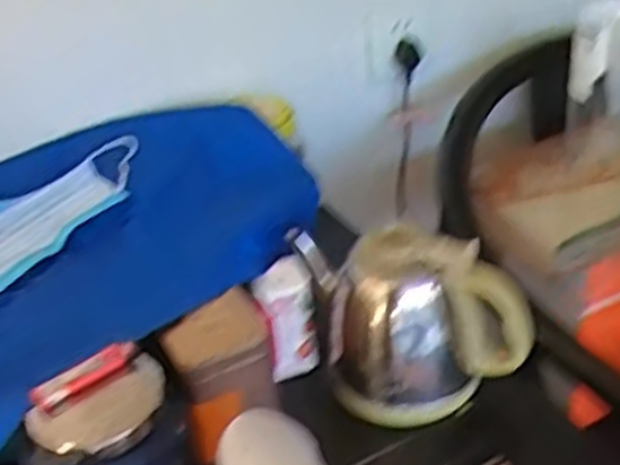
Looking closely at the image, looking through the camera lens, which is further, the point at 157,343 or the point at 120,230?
the point at 120,230

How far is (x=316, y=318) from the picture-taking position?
755 mm

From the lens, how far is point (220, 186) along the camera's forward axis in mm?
830

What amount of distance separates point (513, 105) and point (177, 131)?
20.87 inches

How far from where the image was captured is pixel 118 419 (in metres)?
0.57

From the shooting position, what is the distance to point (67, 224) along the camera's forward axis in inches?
30.43

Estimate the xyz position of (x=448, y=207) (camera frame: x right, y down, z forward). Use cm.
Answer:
(15.2, -2.8, 91.8)

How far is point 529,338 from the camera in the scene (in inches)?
27.09

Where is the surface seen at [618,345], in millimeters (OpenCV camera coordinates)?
(368, 136, 1003)

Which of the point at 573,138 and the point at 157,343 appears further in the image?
the point at 573,138

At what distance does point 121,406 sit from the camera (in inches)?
22.82

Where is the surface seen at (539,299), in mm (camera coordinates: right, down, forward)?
(272, 80, 995)

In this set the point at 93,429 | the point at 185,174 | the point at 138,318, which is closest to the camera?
the point at 93,429

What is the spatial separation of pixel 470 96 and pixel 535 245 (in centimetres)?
19.1

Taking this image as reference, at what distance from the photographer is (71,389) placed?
1.939ft

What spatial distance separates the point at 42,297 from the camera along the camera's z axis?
0.72 metres

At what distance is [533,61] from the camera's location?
39.01 inches

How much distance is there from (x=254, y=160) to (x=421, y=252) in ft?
0.77

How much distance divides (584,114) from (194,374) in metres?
0.62

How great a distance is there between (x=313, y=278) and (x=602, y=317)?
405 mm

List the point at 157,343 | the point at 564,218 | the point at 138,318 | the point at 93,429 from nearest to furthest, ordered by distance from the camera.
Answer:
the point at 93,429, the point at 157,343, the point at 138,318, the point at 564,218

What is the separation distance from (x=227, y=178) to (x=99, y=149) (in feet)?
0.42
